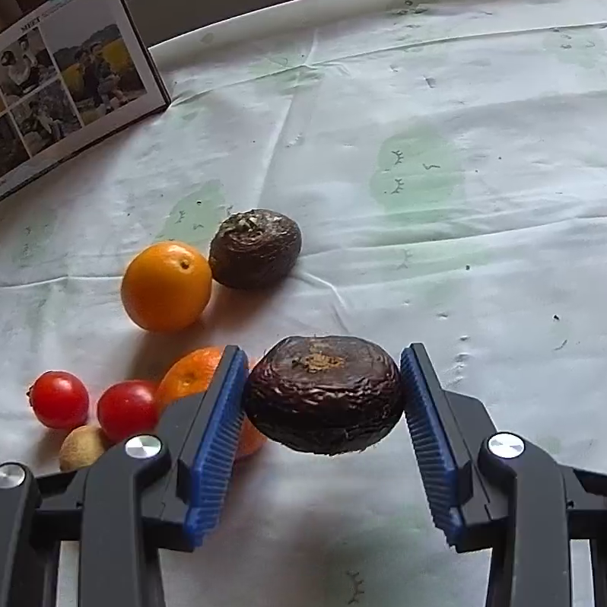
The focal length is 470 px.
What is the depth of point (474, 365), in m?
0.144
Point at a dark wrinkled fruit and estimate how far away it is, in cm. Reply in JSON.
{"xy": [318, 393], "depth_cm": 10.1}
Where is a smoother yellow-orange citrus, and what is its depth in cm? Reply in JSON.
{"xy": [166, 283], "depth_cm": 17.5}
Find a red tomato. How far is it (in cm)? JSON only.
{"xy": [55, 396], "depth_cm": 16.6}
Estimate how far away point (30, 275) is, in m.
0.270
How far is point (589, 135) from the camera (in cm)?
20.1
